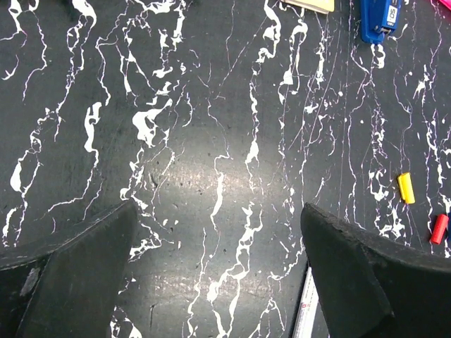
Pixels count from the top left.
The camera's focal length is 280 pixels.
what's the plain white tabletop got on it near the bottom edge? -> the tabletop isn't plain white, it's black with white marble-like veins, and there's a thin white stick-like thing near the bottom edge.
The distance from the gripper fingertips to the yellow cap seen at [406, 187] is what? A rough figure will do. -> I'd put it at 34 cm.
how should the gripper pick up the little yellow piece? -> close the jaws gently around its sides so it doesn't roll or slip away.
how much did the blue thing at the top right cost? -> can't tell from the photo
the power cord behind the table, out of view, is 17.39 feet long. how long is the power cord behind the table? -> it's 17.39 feet long.
